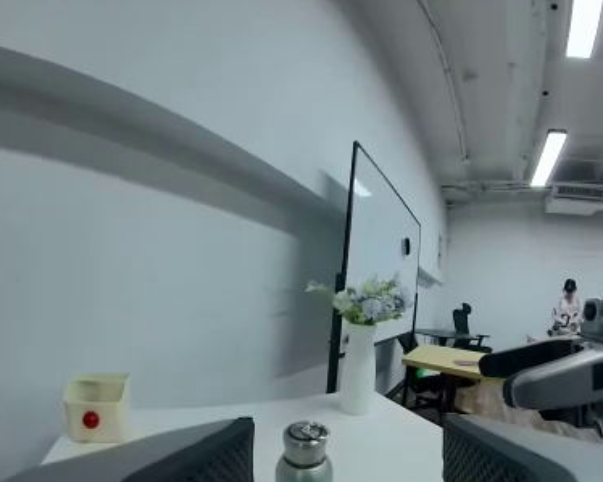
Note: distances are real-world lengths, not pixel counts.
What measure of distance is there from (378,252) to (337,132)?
67.4 cm

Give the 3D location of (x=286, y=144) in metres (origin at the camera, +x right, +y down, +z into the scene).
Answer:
(-0.066, -0.381, 0.972)

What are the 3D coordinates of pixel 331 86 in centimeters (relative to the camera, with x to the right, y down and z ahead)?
(13.2, -85.1, 126.8)

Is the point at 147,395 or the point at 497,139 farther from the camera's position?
the point at 497,139

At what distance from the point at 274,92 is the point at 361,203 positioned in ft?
1.921

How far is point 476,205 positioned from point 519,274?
5.517 feet

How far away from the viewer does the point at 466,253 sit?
4166 mm

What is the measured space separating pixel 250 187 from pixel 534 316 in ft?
16.474

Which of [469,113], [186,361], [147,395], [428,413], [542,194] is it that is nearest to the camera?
[147,395]

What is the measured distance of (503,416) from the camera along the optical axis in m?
1.626

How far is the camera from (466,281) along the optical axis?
4028 millimetres

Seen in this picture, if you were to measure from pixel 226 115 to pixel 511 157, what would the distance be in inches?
163.34

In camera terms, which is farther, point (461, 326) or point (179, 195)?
point (461, 326)

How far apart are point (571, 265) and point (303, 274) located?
5058 millimetres

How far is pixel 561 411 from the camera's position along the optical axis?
0.081 metres

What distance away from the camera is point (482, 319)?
11.886ft

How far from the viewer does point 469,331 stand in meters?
3.718

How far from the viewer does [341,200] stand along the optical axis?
127.1cm

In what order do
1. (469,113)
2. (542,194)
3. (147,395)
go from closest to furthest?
(147,395)
(469,113)
(542,194)

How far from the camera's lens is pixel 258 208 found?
1059 millimetres

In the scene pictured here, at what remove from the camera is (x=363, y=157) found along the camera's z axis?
1.132 meters

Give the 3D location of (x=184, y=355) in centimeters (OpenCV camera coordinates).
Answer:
(-41.1, 36.6, 74.8)

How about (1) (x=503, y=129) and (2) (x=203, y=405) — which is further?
(1) (x=503, y=129)
